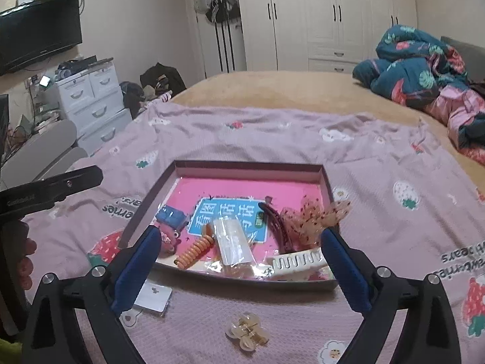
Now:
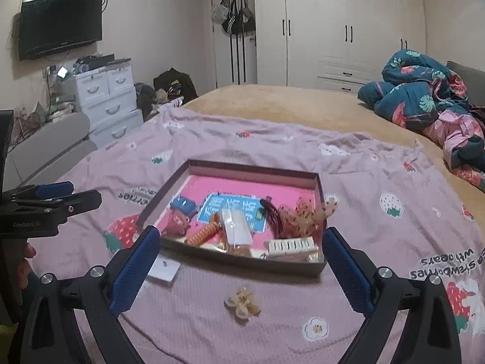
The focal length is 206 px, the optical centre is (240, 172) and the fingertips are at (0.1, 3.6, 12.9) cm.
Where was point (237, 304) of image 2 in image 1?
[241, 336]
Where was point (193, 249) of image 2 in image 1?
[185, 271]
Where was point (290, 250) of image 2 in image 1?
[298, 267]
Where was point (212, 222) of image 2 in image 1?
[204, 235]
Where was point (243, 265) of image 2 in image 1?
[244, 284]
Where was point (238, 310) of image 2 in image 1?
[242, 342]
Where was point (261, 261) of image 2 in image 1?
[265, 282]
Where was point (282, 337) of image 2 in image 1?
out of view
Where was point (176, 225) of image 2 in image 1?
[163, 242]
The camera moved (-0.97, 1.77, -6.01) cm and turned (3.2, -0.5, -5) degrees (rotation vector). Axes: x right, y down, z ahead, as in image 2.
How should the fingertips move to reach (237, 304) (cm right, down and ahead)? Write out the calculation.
Match in image 1: (241, 336)
Lens distortion: too large to triangulate
Depth by eye ≈ 20.9 cm
Right of the camera ≈ -0.4 cm
Down from the camera ≈ 15.6 cm
From the fingertips = (right, down, depth) − fingertips = (-0.4, 15.6, 20.9) − (0.1, 3.6, 12.9) = (-0.5, 12.0, 8.0) cm
Between the fingers? no
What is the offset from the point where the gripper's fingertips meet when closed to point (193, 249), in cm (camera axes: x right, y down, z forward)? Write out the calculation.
Match in image 1: (185, 271)
Lens distortion: too large to triangulate
Depth by eye ≈ 27.4 cm
Right of the camera ≈ -6.7 cm
Down from the camera ≈ 10.9 cm
From the fingertips = (right, down, depth) − fingertips = (-6.7, 10.9, 27.4) − (0.1, 3.6, 12.9) = (-6.8, 7.3, 14.5) cm
Between the fingers? no
